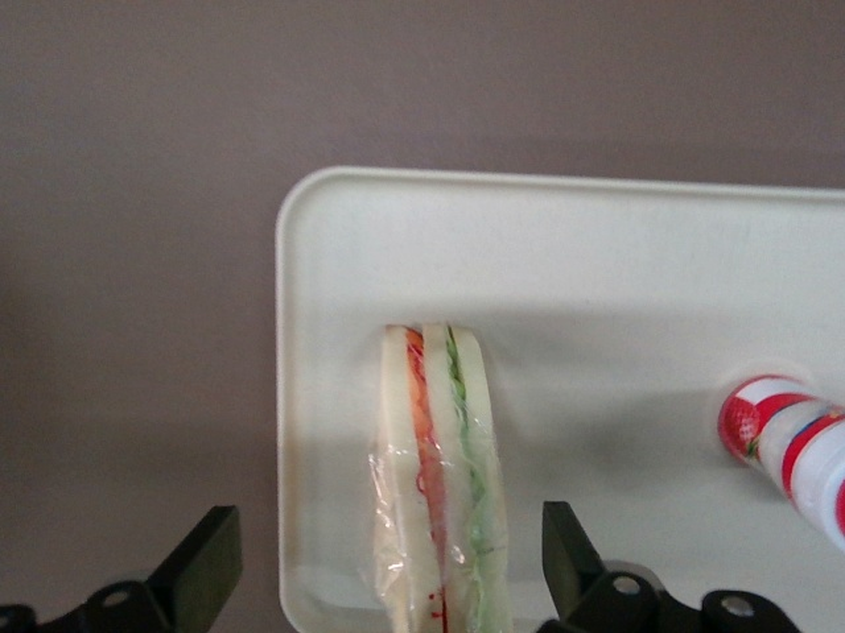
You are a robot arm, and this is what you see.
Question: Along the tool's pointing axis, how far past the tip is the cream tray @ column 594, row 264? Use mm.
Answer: 106 mm.

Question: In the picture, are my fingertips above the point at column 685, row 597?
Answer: Yes.

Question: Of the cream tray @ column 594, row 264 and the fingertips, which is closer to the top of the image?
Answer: The cream tray @ column 594, row 264.

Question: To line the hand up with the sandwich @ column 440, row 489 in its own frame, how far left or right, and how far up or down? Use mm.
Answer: 18 mm right, 25 mm down.

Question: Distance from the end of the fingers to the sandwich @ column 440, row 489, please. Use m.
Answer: 0.057 m.

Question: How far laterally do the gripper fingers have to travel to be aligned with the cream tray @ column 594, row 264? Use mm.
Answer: 97 mm right.

